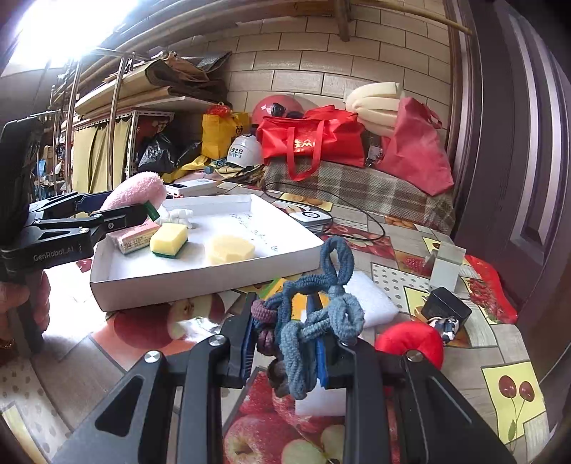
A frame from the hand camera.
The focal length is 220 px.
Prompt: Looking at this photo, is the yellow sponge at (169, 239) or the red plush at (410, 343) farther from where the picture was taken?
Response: The yellow sponge sits farther back.

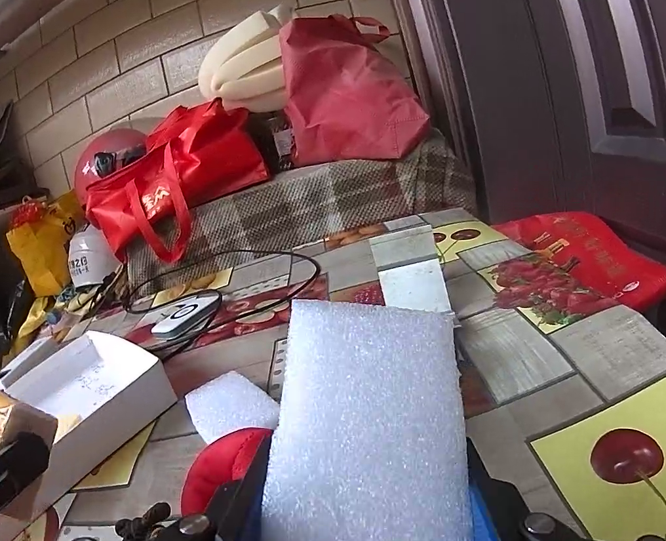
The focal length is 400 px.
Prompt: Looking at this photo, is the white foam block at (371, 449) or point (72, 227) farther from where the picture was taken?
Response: Point (72, 227) sits farther back.

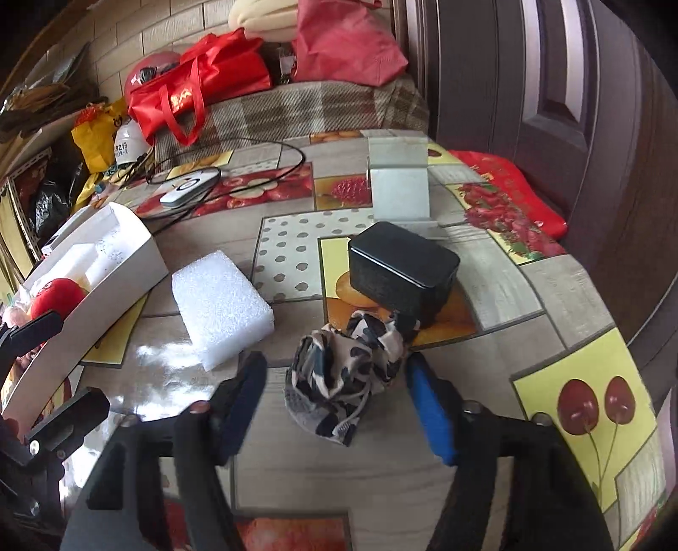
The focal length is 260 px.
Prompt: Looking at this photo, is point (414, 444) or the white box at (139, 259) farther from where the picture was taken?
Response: The white box at (139, 259) sits farther back.

